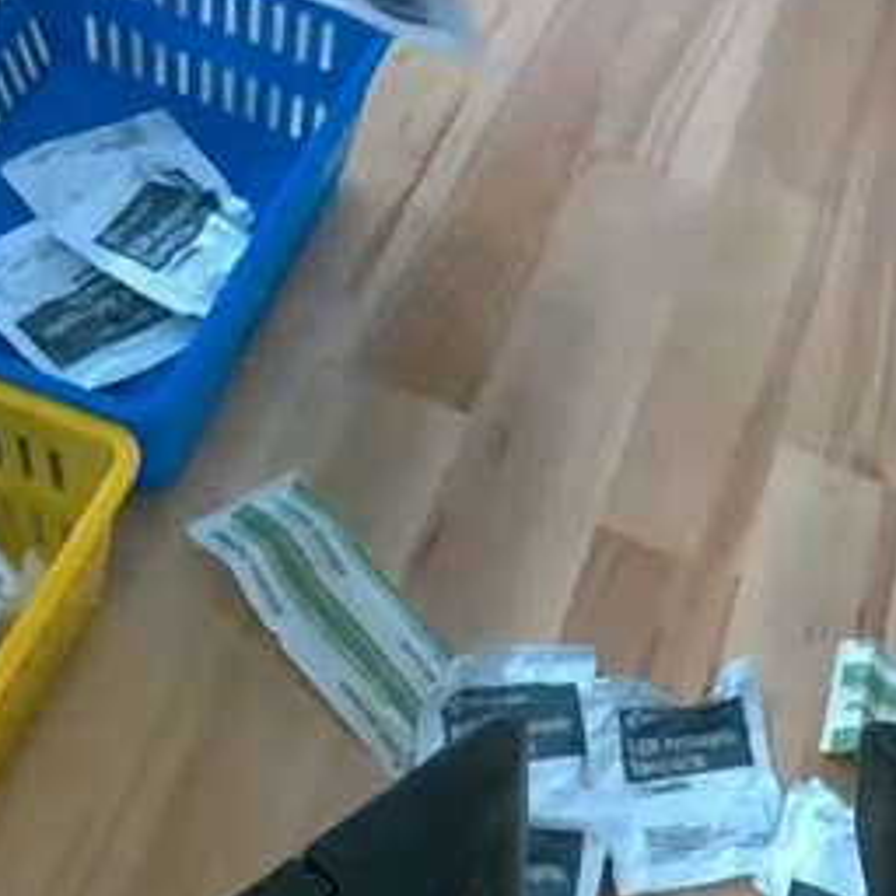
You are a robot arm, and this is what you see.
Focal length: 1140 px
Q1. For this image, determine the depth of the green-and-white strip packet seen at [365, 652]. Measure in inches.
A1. 11.1in

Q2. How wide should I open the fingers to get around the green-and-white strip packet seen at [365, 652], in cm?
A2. 3.2cm

